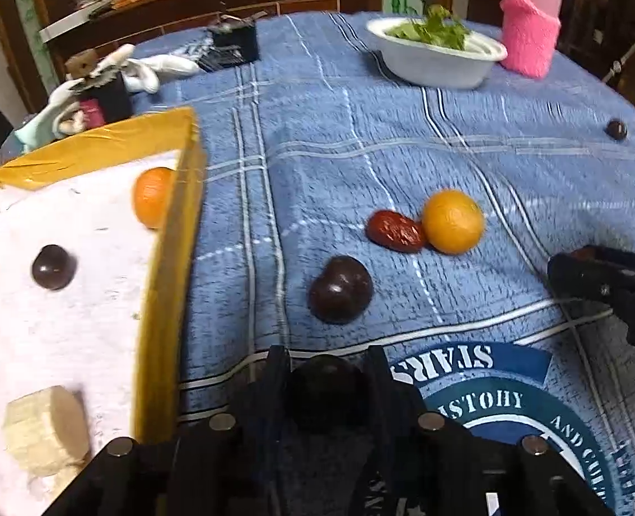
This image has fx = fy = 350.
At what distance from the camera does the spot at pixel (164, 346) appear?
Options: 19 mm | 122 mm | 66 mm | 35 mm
122 mm
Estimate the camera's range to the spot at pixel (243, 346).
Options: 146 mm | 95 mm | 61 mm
146 mm
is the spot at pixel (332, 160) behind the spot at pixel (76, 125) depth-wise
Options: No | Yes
No
